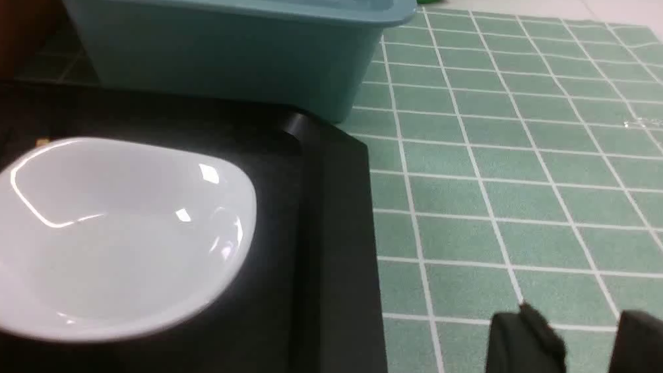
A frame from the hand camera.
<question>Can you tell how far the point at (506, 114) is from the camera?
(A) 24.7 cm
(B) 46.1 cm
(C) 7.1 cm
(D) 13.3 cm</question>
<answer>B</answer>
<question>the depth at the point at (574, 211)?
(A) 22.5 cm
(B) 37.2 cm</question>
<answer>B</answer>
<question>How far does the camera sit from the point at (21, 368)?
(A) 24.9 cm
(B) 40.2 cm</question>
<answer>A</answer>
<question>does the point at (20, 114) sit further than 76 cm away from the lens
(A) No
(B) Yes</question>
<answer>A</answer>
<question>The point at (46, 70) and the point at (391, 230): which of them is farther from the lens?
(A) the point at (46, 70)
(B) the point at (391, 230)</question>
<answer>A</answer>
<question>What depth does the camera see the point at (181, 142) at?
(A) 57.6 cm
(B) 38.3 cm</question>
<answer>B</answer>
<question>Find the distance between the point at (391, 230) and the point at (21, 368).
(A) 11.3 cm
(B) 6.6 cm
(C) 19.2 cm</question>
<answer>C</answer>
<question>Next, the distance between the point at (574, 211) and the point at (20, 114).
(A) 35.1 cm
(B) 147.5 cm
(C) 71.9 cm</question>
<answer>A</answer>
